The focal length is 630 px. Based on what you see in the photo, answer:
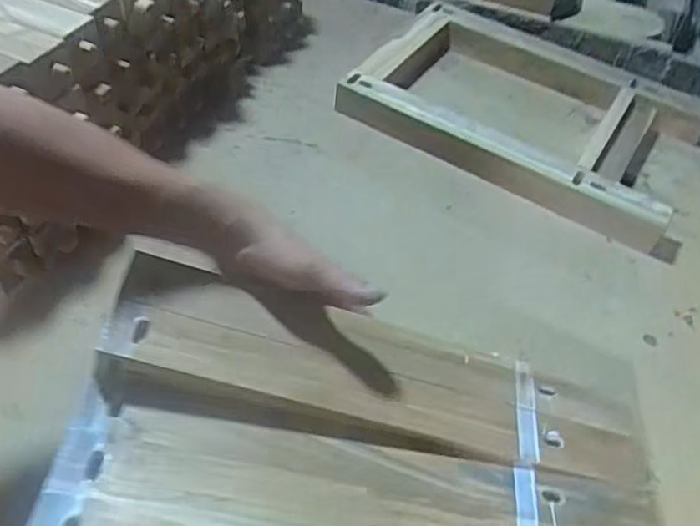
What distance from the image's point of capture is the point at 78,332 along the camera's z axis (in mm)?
601

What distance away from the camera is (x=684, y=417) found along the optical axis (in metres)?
0.612

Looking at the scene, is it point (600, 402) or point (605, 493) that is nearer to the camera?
point (605, 493)

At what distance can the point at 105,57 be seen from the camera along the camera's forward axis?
607mm

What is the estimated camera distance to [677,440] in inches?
23.44

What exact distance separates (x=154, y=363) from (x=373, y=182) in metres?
0.419

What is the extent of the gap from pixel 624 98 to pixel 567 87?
0.100 metres

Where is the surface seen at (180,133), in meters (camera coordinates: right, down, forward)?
(-0.216, -0.166, 0.795)

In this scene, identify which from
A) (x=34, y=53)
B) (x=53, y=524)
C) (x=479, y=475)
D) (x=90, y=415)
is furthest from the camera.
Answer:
(x=34, y=53)

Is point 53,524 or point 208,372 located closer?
point 53,524

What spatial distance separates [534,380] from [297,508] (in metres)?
0.233

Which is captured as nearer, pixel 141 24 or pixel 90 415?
pixel 90 415

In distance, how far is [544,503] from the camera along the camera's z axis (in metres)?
0.485

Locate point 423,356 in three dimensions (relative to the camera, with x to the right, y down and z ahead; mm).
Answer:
(61, 77, 517)

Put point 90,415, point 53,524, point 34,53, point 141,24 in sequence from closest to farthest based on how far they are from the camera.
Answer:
point 53,524, point 90,415, point 34,53, point 141,24

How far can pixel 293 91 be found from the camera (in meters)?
0.911

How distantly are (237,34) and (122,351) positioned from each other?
21.63 inches

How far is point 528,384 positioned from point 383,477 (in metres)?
0.156

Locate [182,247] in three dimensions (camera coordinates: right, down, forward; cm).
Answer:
(-13.1, -1.2, 48.5)

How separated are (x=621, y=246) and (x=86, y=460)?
23.77 inches

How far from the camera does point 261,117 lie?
865 mm

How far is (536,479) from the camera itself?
0.493 m

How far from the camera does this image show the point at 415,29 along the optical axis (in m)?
0.887
